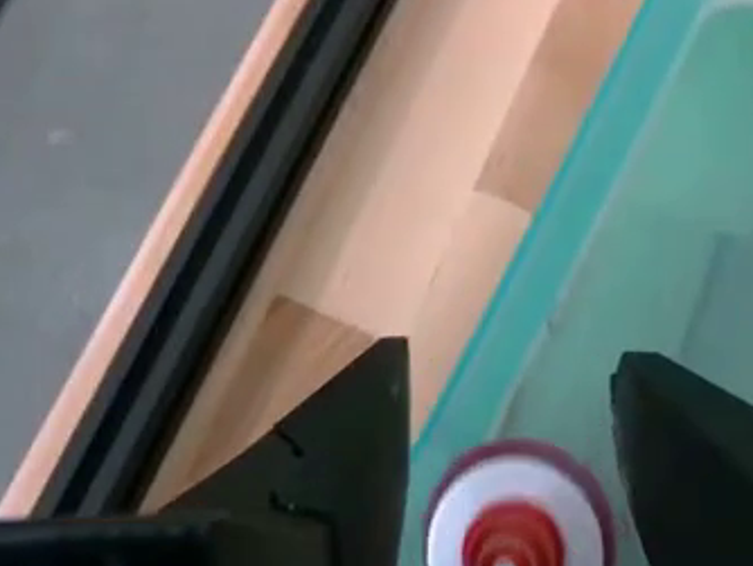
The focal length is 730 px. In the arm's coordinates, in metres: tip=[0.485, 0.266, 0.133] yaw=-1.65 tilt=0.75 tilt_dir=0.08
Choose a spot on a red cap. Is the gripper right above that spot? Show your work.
Red cap: at (512, 544)
Going straight down, the gripper lands at: (545, 453)
Error right in the picture ≈ -0.002 m
Error up in the picture ≈ -0.024 m
Picture right, in the arm's axes = (cos(yaw), sin(yaw)) = (cos(-1.65), sin(-1.65)) = (-0.079, -0.997)
Picture up, in the arm's axes = (-sin(yaw), cos(yaw)) = (0.997, -0.079)
Move = error right × picture right + error up × picture up = -0.002 × (-0.079, -0.997) + (-0.024) × (0.997, -0.079) = (-0.024, 0.004) m
New position = tip + move = (0.485, 0.266) + (-0.024, 0.004) = (0.461, 0.270) m
Distance to move = √((-0.024)² + 0.004²) = 0.024 m
Lined up (within 0.02 m)? 0.024 ≥ 0.02, so no
